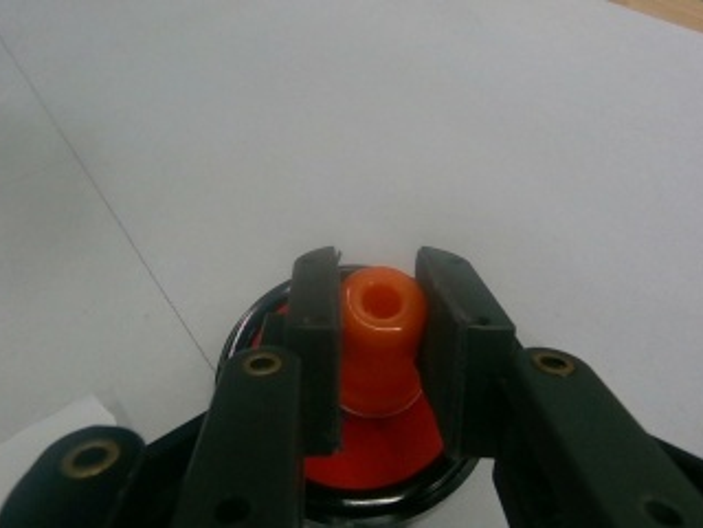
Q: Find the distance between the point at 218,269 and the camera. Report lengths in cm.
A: Maybe 15.5 cm.
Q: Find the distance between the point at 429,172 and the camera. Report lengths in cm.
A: Maybe 18.5 cm.
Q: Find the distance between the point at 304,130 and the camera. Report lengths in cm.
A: Maybe 20.3 cm.
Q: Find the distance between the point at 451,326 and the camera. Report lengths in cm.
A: Maybe 7.8 cm.
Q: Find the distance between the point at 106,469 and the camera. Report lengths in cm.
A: Maybe 5.4 cm.
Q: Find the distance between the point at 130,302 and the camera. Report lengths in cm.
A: Maybe 14.6 cm.
